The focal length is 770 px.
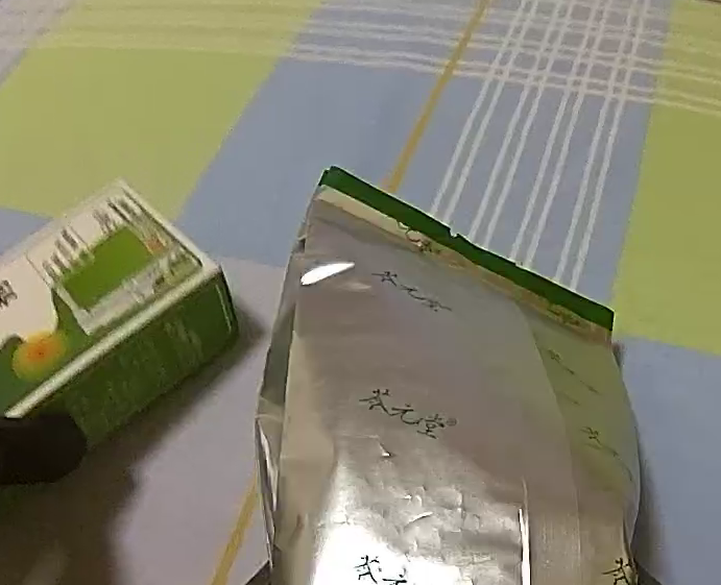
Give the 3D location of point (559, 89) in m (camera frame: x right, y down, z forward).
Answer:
(0.069, -0.074, 0.267)

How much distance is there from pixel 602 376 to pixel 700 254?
0.104m

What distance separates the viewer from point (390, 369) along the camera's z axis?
125 mm

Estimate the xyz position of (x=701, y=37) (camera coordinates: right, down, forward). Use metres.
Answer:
(0.129, -0.103, 0.272)

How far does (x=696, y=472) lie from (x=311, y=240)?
0.113 meters

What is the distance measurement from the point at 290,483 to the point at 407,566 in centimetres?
2.3

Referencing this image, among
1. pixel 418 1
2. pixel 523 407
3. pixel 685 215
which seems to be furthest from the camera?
pixel 418 1

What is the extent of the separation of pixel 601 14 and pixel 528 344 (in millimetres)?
206

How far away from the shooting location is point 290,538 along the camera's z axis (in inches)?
4.36

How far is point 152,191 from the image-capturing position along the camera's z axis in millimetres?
275

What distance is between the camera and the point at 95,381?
0.195m

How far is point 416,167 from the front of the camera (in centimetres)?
25.7

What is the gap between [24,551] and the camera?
20.5cm

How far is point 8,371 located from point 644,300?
0.574 feet

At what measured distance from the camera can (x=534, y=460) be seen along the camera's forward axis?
0.113m

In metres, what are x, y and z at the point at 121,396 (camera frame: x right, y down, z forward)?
(-0.066, 0.027, 0.205)

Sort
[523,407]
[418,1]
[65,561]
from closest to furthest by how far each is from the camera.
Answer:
[523,407] → [65,561] → [418,1]

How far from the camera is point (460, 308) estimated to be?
140 mm

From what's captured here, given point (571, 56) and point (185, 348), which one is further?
point (571, 56)

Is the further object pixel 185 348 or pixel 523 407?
pixel 185 348

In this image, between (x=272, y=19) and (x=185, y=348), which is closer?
(x=185, y=348)

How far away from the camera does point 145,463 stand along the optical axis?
8.39 inches

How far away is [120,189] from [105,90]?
0.375 ft
